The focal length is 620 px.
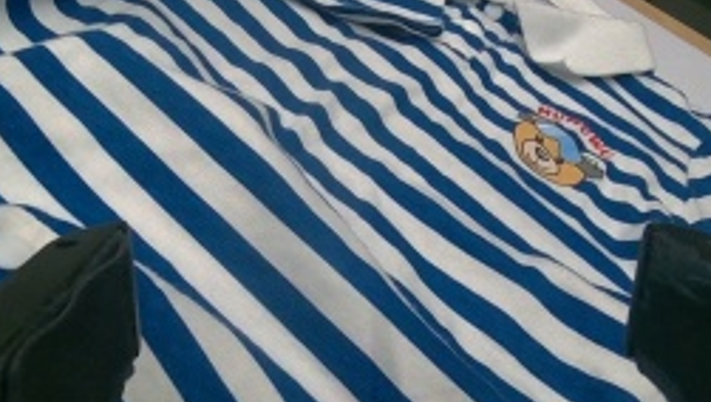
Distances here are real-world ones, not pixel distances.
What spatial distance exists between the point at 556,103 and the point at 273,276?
177 millimetres

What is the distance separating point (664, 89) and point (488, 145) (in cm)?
12.4

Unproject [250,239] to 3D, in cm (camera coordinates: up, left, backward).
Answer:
(-1.0, 2.7, -15.6)

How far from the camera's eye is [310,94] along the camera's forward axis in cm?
22.0

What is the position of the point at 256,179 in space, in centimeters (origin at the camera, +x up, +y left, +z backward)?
(0.6, 2.6, -16.2)

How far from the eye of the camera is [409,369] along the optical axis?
0.457ft

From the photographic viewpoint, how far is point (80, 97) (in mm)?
166

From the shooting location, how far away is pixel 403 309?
0.147 m

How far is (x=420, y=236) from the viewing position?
7.36 inches

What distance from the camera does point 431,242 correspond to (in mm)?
186

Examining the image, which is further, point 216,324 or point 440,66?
point 440,66

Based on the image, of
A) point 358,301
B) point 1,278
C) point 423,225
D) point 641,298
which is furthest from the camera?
point 423,225

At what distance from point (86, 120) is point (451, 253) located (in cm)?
11.0

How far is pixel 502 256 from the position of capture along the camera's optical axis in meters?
0.186

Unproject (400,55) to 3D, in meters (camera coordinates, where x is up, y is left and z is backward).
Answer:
(0.059, -0.018, -0.252)

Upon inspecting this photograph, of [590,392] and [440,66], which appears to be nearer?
[590,392]

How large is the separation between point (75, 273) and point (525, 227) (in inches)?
6.19

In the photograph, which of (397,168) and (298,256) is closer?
(298,256)

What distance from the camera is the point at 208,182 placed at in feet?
0.530

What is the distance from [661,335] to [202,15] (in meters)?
0.198

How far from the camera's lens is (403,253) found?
178 mm

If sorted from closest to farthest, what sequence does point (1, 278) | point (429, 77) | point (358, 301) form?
1. point (1, 278)
2. point (358, 301)
3. point (429, 77)

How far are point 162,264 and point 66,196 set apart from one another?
1.26 inches
